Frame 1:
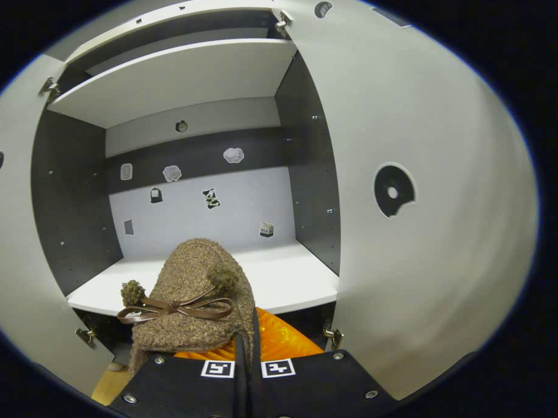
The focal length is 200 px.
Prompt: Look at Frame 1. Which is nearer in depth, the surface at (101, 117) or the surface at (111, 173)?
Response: the surface at (101, 117)

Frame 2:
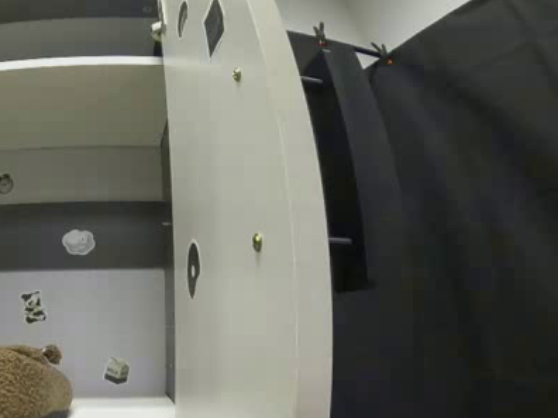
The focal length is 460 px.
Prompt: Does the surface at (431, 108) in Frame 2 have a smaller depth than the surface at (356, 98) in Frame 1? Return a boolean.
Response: false

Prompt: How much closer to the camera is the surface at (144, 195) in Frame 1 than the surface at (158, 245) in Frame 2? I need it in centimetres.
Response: 27.8 cm

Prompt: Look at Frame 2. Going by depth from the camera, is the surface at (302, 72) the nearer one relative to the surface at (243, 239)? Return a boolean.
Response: false

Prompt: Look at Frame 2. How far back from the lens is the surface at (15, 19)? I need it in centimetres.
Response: 52.7 cm

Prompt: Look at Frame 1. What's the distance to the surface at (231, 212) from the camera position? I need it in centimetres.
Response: 48.5 cm

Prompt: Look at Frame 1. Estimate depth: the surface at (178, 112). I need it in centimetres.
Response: 40.5 cm

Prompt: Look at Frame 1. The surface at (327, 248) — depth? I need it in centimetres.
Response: 32.2 cm

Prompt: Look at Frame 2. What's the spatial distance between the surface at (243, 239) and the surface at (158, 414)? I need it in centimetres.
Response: 36.0 cm

